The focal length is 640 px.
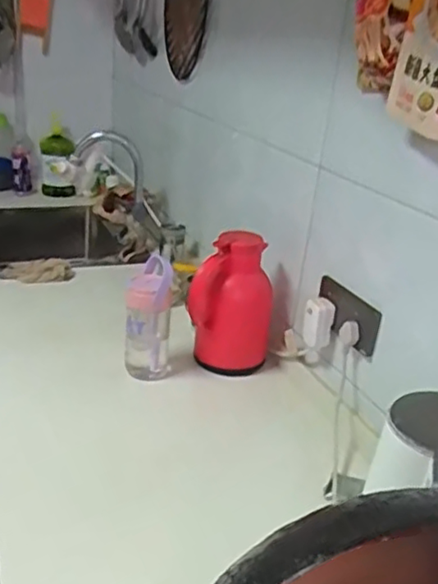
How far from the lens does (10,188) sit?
7.532 feet

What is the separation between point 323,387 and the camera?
1121mm

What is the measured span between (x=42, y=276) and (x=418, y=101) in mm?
1050

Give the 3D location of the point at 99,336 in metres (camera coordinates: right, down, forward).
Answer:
(-0.247, 0.094, 1.306)

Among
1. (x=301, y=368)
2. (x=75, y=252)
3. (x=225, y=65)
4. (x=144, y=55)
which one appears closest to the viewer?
(x=301, y=368)

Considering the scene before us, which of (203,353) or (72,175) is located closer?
(203,353)

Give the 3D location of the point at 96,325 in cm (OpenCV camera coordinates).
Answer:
(-25.7, 7.1, 132.7)

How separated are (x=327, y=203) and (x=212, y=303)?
0.877 ft

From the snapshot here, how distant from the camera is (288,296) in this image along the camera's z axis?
1267mm

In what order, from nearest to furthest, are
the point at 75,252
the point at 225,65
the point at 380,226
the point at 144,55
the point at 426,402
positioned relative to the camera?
the point at 426,402, the point at 380,226, the point at 225,65, the point at 144,55, the point at 75,252

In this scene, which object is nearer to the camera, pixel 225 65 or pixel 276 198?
pixel 276 198

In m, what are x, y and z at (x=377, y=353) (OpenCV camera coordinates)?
(0.246, 0.099, 1.018)

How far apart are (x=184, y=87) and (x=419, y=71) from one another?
3.129ft

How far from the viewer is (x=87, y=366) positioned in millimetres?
1250

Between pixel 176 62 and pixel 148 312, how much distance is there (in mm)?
793

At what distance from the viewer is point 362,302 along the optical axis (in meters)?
1.070

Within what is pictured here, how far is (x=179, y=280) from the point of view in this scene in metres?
1.486

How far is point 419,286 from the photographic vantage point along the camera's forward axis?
0.945 meters

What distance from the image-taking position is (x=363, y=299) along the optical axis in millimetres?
1068

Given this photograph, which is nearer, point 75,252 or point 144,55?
point 144,55

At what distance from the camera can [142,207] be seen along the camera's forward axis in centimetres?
181.5

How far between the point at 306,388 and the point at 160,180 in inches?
39.75

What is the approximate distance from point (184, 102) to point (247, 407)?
908mm
